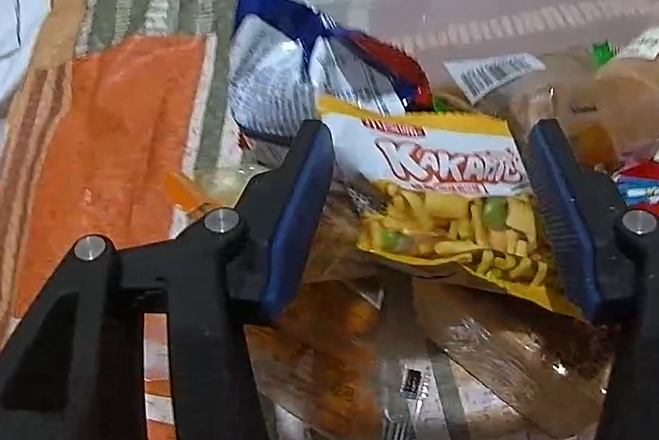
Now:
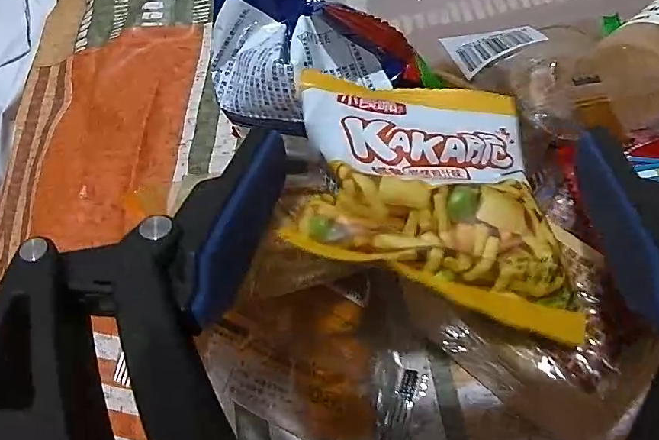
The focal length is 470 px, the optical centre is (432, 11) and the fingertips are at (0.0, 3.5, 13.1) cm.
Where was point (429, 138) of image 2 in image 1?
[452, 158]
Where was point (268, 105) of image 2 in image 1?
[285, 122]
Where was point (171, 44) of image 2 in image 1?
[175, 54]
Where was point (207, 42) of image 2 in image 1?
[210, 54]
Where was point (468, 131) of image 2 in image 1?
[482, 151]
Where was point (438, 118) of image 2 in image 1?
[454, 139]
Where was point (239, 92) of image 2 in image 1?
[256, 108]
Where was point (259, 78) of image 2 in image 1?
[278, 96]
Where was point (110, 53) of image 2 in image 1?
[113, 60]
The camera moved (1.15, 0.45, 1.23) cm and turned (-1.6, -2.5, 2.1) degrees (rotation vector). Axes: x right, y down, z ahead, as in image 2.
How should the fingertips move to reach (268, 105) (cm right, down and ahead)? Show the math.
Match in image 1: (285, 122)
Lens distortion: small
Corrected for the turn = (285, 122) rotated by (1.6, 2.5, -2.1) degrees = (312, 112)
Parallax in x = 312 - 268 = 44 px
Pixels from centre = 312 - 432 = -120 px
Depth = (focal length · move right - pixels from centre · move ahead) / parallax = (470 · 1.15 - (-120) · 1.23) / 44 = (540.5 - (-147.6)) / 44 = 688.1 / 44 = 15.6 cm
Right of the camera ≈ -5.8 cm
Down from the camera ≈ 3.3 cm
From the fingertips = (right, down, depth) - fingertips = (-5.8, 3.3, 15.6) - (0.0, 3.5, 13.1) = (-5.8, -0.2, 2.5) cm
Between the fingers? no
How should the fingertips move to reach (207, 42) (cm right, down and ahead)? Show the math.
Match in image 1: (210, 54)
Lens distortion: noticeable, but triangulation still works here
Corrected for the turn = (210, 54) rotated by (1.6, 2.5, -2.1) degrees = (237, 48)
Parallax in x = 237 - 207 = 30 px
Pixels from centre = 237 - 432 = -195 px
Depth = (focal length · move right - pixels from centre · move ahead) / parallax = (470 · 1.15 - (-195) · 1.23) / 30 = (540.5 - (-239.85)) / 30 = 780.35 / 30 = 26.0 cm
Right of the camera ≈ -13.6 cm
Down from the camera ≈ 1.9 cm
From the fingertips = (right, down, depth) - fingertips = (-13.6, 1.9, 26.0) - (0.0, 3.5, 13.1) = (-13.6, -1.6, 12.9) cm
Between the fingers? no
